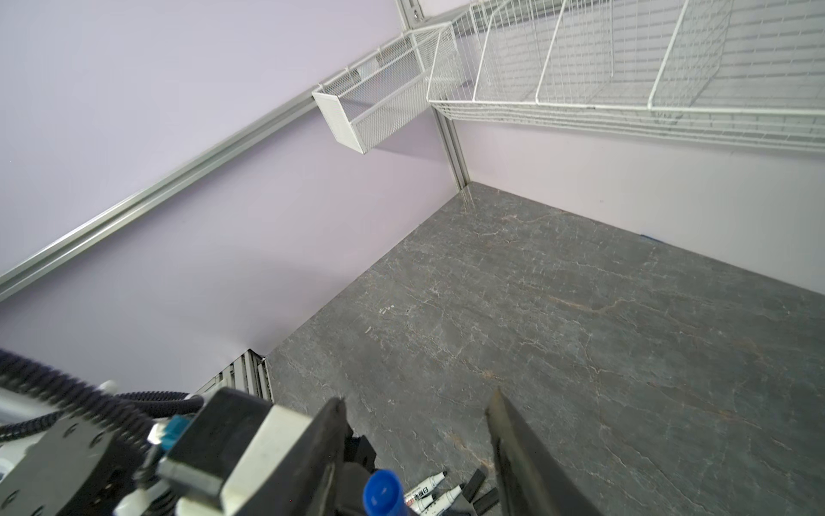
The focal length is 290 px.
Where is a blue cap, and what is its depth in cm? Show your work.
Location: (382, 479)
Edge pixels: (363, 492), (402, 492)
Span in the image = 402 - 363 = 39 px
True span: about 1.5 cm
Distance = focal length * true span / span in the image = 290 * 1.5 / 39 = 11.2 cm
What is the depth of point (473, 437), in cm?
40.7
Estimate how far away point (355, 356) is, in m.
0.585
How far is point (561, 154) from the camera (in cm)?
56.5
